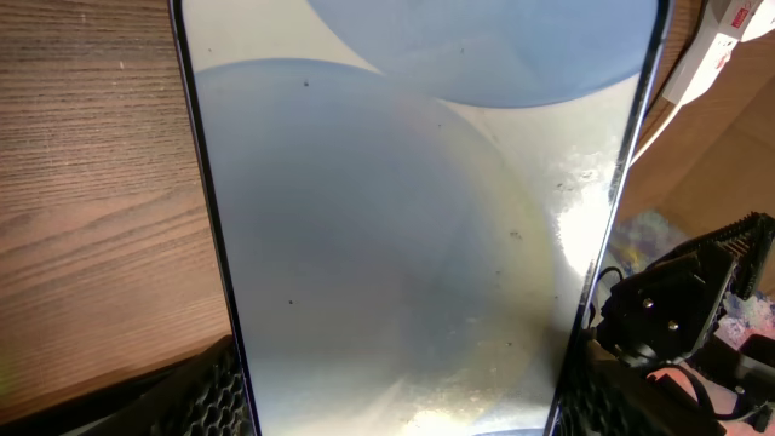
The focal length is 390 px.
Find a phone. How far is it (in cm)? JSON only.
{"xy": [415, 126], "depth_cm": 6.8}
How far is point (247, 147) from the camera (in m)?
0.070
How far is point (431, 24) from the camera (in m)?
0.061
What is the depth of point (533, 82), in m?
0.064
